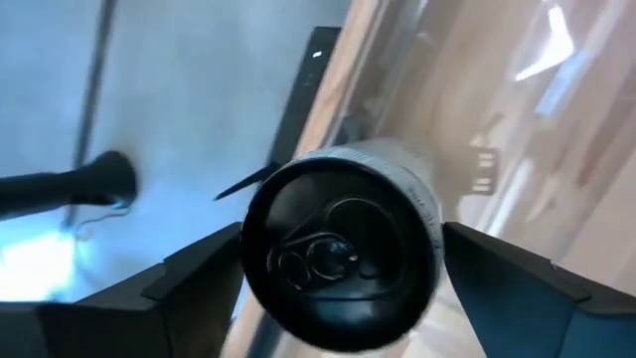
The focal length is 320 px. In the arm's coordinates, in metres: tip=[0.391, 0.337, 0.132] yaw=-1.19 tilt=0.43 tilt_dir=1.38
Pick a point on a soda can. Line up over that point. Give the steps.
Soda can: pixel (338, 261)
Spot straight below the gripper: (350, 238)
Offset right in the picture ~ 0.004 m
Offset up in the picture ~ 0.001 m
Picture right, in the arm's axes = (cos(yaw), sin(yaw)) = (cos(-1.19), sin(-1.19)) = (0.372, -0.928)
Picture up, in the arm's axes = (-sin(yaw), cos(yaw)) = (0.928, 0.372)
Move = offset right * picture right + offset up * picture up = 0.004 * (0.372, -0.928) + 0.001 * (0.928, 0.372) = (0.002, -0.003) m
New position = tip + move = (0.391, 0.337) + (0.002, -0.003) = (0.393, 0.334) m
Distance to move = sqrt(0.002**2 + (-0.003)**2) = 0.004 m
Lined up already (within 0.02 m)? 0.004 < 0.02, so yes
